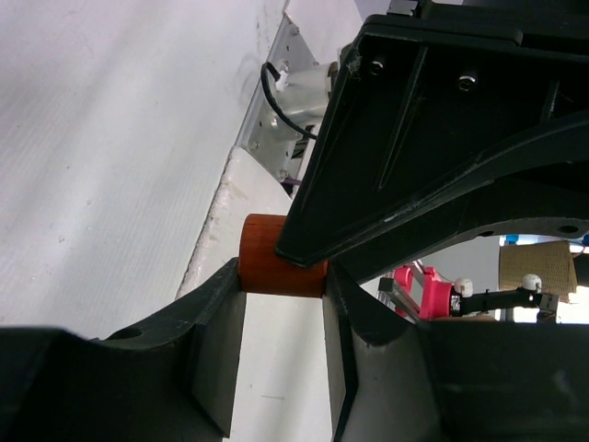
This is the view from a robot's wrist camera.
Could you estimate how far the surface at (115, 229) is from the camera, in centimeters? 27.8 cm.
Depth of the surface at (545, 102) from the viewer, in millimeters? 118 mm.
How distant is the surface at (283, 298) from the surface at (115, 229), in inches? 9.9 in.
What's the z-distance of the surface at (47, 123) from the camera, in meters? 0.237 m.
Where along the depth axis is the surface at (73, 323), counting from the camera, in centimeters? 25.1 cm.
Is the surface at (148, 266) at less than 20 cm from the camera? No.
